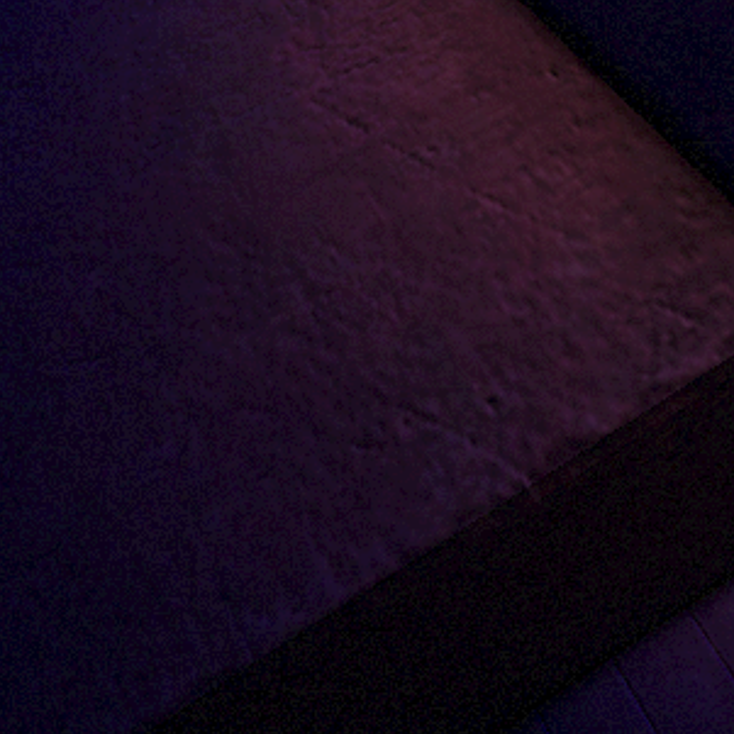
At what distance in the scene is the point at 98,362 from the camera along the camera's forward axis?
264 cm

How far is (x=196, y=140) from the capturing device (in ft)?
9.67

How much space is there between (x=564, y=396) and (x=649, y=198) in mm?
651

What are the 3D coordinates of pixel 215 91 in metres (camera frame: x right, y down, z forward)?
(-0.59, -1.10, 3.03)

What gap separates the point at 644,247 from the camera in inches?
82.2

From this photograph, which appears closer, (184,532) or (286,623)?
(286,623)

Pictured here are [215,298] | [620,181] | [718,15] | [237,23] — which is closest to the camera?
[718,15]

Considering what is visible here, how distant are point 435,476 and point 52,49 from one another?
2.79m

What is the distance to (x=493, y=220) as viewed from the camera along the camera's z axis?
7.57 ft

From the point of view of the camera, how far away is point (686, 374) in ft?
6.26

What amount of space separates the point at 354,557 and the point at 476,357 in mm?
602

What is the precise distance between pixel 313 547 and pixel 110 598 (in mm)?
578

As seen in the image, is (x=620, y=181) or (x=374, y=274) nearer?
(x=620, y=181)

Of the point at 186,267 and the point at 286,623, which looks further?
the point at 186,267

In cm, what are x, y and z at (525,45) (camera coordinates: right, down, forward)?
(56, -113, 256)

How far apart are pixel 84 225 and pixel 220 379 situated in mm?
968

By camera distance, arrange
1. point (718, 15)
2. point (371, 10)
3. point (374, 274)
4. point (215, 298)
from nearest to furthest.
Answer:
point (718, 15) < point (374, 274) < point (215, 298) < point (371, 10)

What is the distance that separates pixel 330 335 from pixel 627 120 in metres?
1.13

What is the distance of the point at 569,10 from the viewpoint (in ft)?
8.05

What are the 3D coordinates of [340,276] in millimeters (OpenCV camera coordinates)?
(-75, -294, 2432)

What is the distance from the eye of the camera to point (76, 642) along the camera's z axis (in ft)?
7.37

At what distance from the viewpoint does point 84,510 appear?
241 centimetres

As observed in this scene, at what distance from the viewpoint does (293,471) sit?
221 cm
